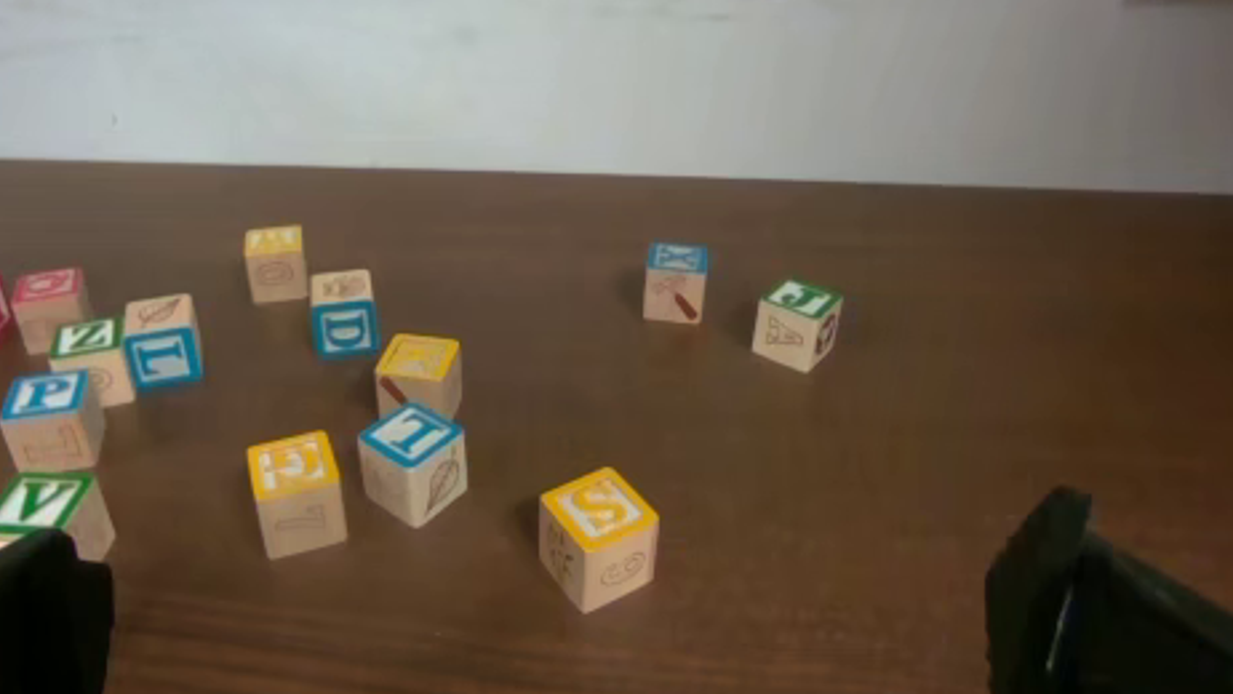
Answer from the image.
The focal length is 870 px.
Input: Grasp planning: width of the yellow block near (596, 505)?
(1) 2.9 centimeters
(2) 5.5 centimeters
Output: (1) 2.9 centimeters
